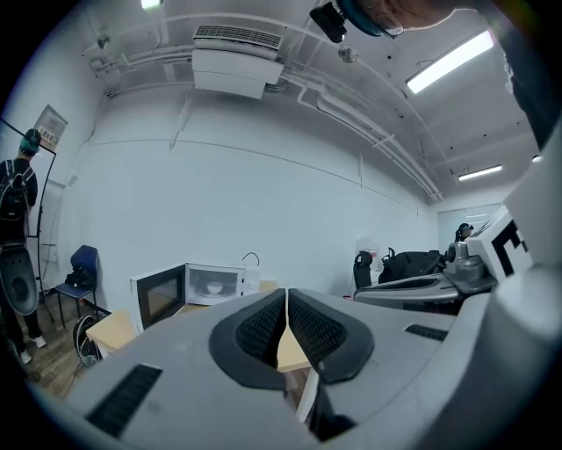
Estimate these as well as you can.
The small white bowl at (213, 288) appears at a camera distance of 0.68 meters.
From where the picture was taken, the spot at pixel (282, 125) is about 1.50 meters away.
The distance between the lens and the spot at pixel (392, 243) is 2.00 meters.
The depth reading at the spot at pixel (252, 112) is 1.39 meters.
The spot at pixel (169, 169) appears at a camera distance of 1.02 meters.
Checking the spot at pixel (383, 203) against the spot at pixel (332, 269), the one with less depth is the spot at pixel (332, 269).
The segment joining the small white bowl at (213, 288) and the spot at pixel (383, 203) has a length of 2.65 meters.
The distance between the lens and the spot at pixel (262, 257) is 1.24 meters.
